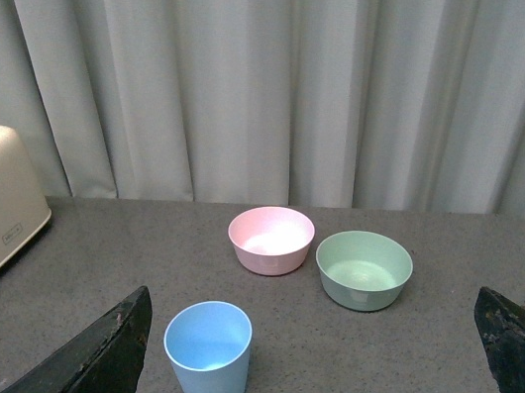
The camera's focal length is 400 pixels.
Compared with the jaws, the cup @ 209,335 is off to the left.
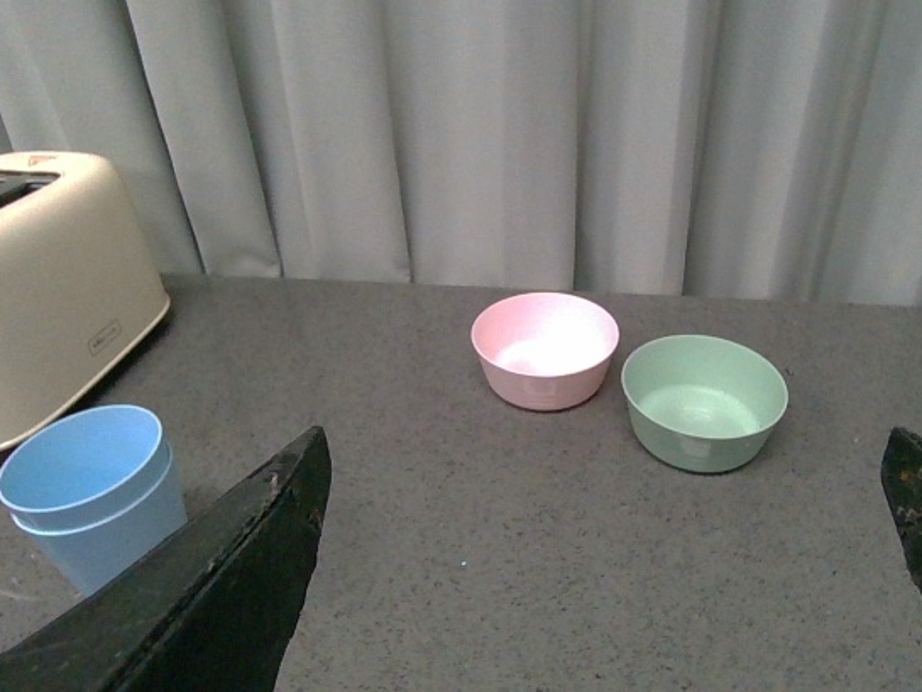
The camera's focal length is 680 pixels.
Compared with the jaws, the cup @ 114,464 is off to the left.
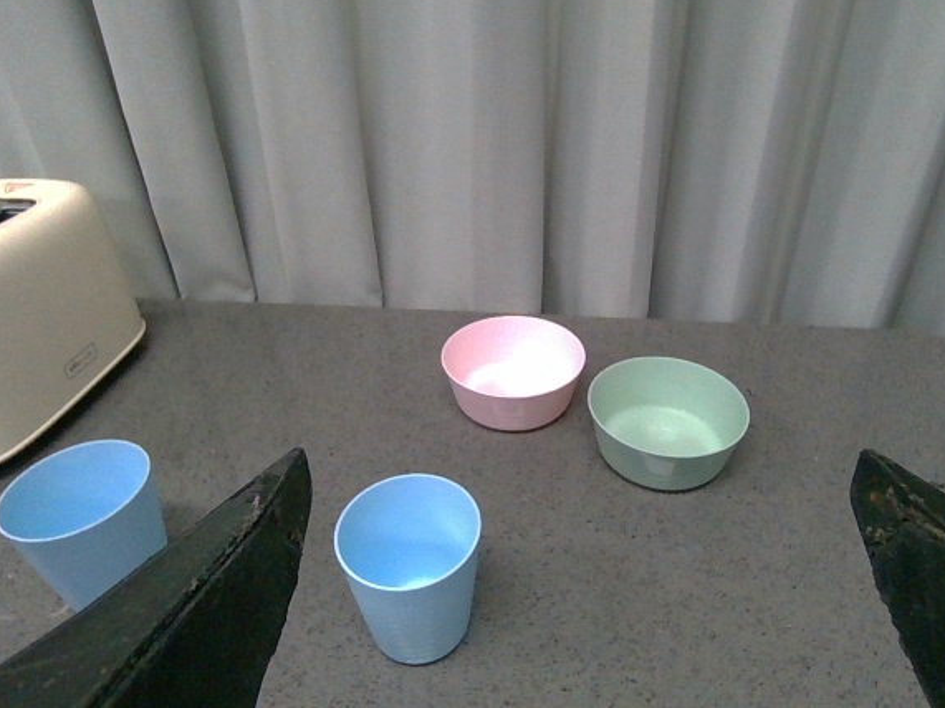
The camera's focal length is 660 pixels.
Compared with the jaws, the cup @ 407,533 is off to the left.
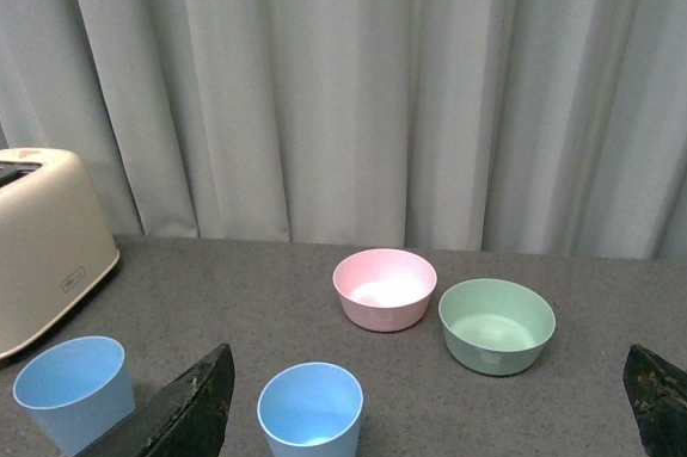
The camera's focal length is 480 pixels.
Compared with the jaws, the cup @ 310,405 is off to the left.
